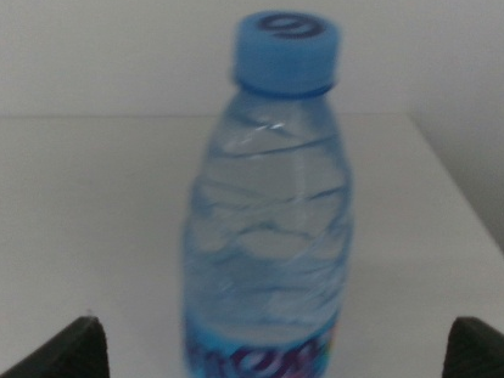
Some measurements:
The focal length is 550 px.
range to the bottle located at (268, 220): 0.180 meters
